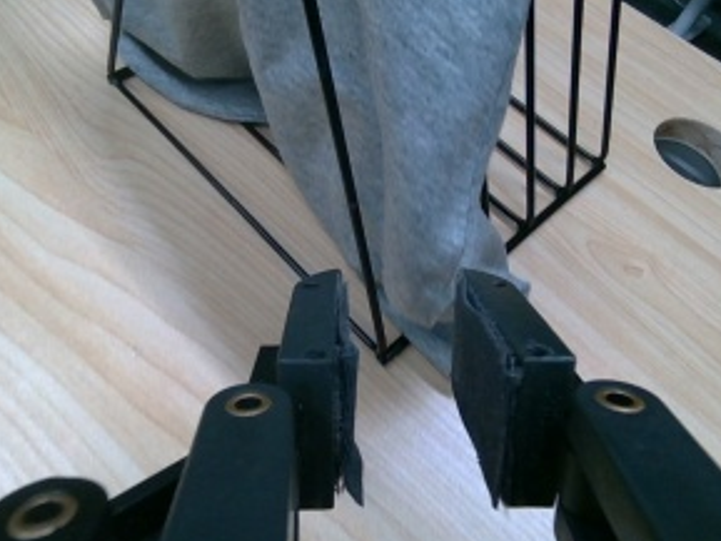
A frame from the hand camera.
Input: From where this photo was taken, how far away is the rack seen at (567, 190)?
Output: Relative to the camera, the rack seen at (567, 190) sits at a depth of 26.2cm.
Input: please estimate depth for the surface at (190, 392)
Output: The surface at (190, 392) is at a depth of 19.3cm.
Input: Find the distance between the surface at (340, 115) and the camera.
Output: The surface at (340, 115) sits 16.2cm from the camera.
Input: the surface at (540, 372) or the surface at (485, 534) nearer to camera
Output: The nearer to the camera, of the surface at (540, 372) and the surface at (485, 534), is the surface at (540, 372).
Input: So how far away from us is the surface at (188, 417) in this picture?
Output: Along the camera's viewing axis, the surface at (188, 417) is 18.8cm out.
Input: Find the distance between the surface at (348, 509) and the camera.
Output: The range from the camera to the surface at (348, 509) is 18.0cm.
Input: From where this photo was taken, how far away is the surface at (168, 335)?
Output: Seen from the camera, the surface at (168, 335) lies at a depth of 20.2cm.
